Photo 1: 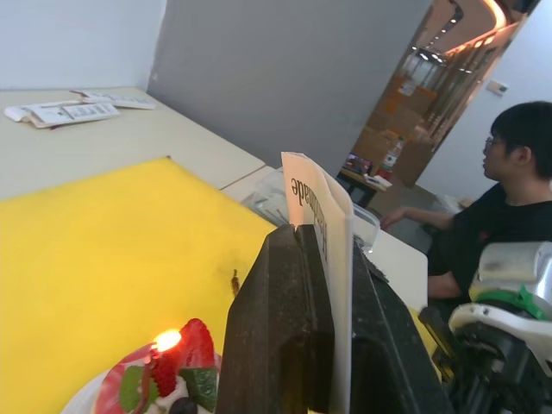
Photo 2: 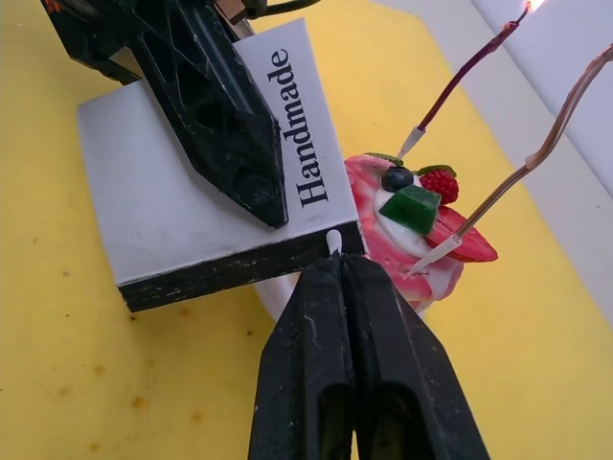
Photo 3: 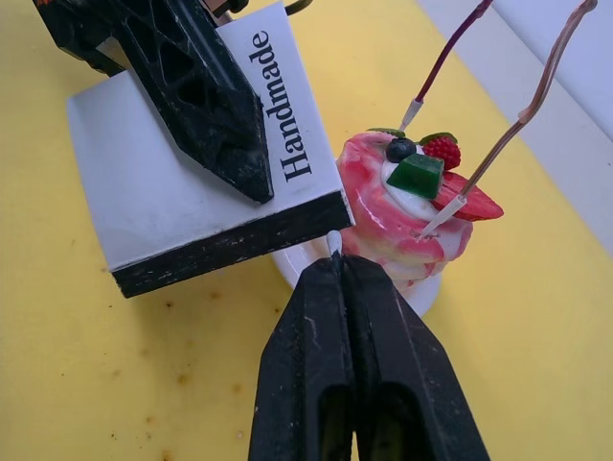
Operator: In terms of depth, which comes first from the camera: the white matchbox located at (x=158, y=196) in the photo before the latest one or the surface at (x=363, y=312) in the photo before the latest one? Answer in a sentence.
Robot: The surface at (x=363, y=312) in the photo before the latest one is closest.
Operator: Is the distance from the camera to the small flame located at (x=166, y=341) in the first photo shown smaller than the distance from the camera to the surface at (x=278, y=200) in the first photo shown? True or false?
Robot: true
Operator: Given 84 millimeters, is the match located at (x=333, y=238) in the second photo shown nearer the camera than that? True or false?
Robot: false
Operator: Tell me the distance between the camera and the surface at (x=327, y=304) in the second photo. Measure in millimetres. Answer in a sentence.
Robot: It's roughly 74 millimeters from the lens.
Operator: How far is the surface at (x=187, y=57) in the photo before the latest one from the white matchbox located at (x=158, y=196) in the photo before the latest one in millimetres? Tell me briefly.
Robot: Best guess: 44 millimeters.
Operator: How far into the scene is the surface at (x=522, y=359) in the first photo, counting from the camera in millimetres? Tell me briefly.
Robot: Somewhere near 224 millimeters.
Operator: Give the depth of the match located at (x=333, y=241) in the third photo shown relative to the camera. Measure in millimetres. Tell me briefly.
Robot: 112 millimeters from the camera.
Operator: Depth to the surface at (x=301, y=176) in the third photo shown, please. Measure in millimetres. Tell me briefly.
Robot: Roughly 113 millimeters from the viewpoint.
